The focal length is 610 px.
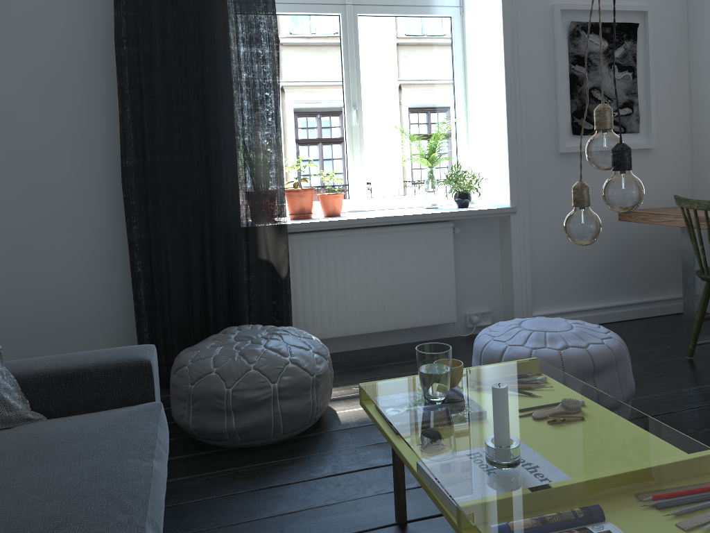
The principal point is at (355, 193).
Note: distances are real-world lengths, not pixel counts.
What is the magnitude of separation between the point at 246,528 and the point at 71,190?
1896 millimetres

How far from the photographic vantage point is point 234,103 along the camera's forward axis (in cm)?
305

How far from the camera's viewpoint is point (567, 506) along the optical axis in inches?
343

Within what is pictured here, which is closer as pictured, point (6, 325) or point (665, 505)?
point (6, 325)

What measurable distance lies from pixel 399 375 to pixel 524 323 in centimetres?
84

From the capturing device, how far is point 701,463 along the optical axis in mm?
7315

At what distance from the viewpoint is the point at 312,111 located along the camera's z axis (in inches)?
150

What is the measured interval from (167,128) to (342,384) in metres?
1.51

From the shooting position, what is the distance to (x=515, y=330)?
240 centimetres

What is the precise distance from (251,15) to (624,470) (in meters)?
3.56

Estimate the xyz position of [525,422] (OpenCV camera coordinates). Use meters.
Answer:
(2.44, 3.29, 8.76)

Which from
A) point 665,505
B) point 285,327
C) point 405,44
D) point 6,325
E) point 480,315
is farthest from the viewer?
point 665,505

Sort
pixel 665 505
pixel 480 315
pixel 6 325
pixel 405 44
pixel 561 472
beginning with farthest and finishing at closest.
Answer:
pixel 561 472 > pixel 665 505 > pixel 405 44 > pixel 480 315 > pixel 6 325

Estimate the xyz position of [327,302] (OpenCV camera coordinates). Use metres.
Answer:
(-0.15, 0.60, 3.38)

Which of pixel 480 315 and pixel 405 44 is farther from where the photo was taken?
pixel 405 44

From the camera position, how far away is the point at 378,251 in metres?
3.45

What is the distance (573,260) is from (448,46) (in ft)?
5.18

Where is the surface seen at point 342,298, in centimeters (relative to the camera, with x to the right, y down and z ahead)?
(-7, 58, 340)

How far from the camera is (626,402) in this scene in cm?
224

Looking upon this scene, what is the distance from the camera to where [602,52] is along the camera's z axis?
3773 mm

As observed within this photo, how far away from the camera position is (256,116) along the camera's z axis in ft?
10.2

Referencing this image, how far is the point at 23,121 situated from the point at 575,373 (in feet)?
8.80

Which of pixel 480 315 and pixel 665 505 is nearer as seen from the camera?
pixel 480 315
